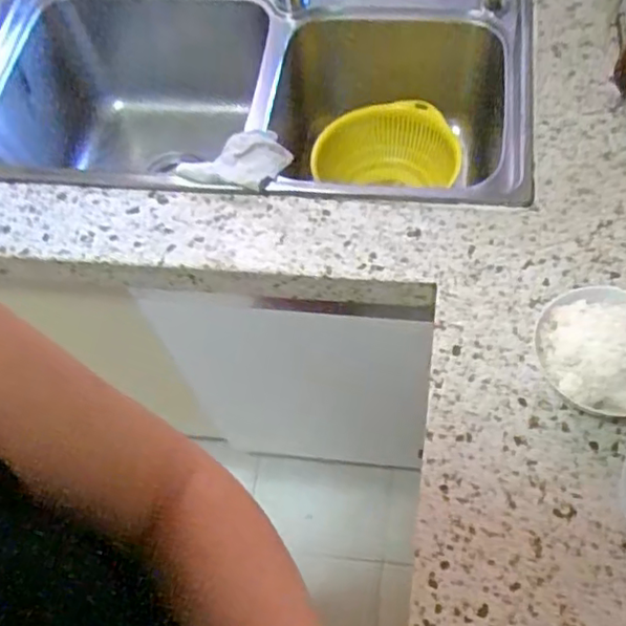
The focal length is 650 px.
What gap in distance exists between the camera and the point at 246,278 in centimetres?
75.9

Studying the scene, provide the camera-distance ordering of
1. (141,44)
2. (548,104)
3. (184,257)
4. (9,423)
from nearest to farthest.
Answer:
(9,423) < (184,257) < (548,104) < (141,44)

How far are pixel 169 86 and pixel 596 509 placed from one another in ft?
3.036

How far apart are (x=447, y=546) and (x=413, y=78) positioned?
703mm

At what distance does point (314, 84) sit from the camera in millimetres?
1047

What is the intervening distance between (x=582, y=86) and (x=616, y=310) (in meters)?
0.392

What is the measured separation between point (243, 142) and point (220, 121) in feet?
1.031

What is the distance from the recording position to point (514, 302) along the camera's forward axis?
0.692 metres

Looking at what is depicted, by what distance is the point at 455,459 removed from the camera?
2.003 feet

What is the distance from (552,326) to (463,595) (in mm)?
263

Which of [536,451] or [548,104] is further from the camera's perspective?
[548,104]

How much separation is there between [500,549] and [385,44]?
0.736 m

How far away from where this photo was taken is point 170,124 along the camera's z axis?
1164mm

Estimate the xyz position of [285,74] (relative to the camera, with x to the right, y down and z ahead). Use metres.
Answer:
(-0.040, -0.364, 1.057)

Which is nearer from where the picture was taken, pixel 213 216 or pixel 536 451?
pixel 536 451

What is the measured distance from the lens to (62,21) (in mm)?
1075

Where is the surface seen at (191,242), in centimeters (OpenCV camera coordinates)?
(-13.9, -7.9, 77.4)

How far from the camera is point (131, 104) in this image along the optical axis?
1.154 meters

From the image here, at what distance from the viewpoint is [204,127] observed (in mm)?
1155

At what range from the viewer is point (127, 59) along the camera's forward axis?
1.117 m

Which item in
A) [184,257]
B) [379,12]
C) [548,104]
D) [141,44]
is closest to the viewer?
[184,257]

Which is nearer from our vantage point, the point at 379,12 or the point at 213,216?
the point at 213,216

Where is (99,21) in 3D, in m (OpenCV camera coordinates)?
(-0.329, -0.447, 1.085)
